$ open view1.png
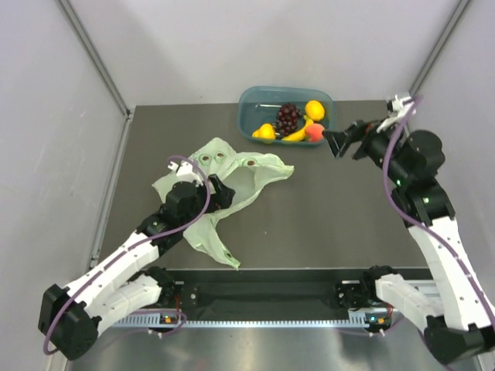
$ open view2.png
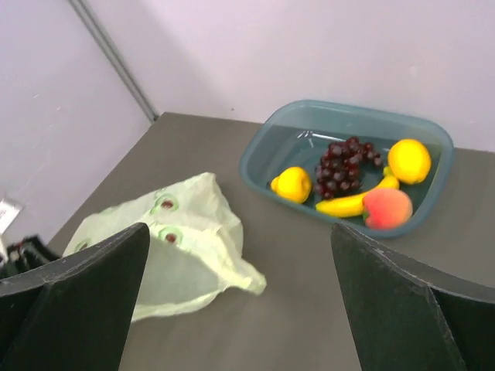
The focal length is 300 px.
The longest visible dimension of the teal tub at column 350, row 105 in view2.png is 36.5 centimeters.
